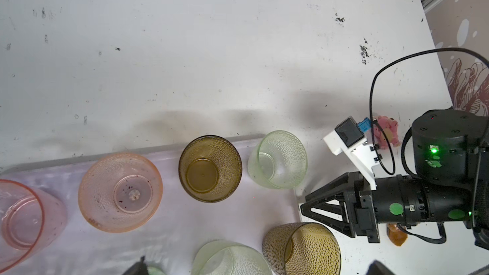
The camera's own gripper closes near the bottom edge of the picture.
**Along the approach direction, how far is the smooth pink tumbler past the fingertips?**
12.2 cm

**Is the target, the smooth pink tumbler, left or right of where the fingers are?**
left

